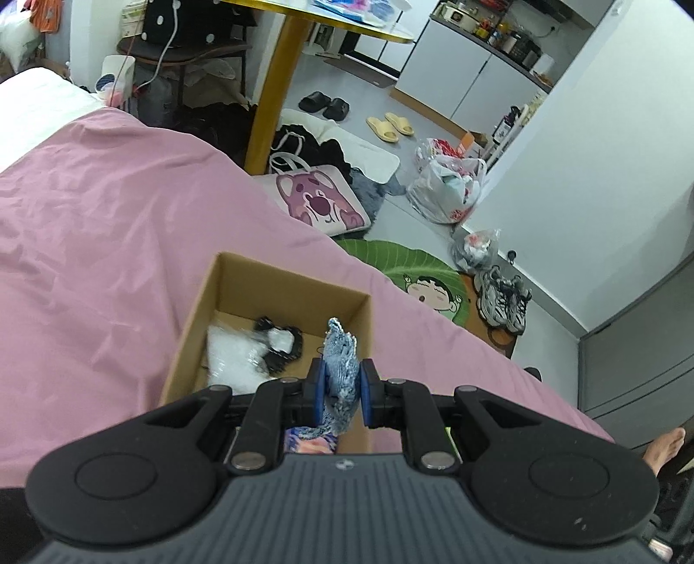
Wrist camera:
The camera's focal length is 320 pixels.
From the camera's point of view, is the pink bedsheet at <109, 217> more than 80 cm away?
no

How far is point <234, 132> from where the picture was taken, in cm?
98.0 cm

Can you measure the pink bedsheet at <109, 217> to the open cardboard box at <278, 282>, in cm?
26.0 cm

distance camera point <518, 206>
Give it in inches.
44.3 in

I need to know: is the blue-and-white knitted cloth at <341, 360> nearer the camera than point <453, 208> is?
yes

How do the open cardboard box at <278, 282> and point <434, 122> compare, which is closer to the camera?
the open cardboard box at <278, 282>

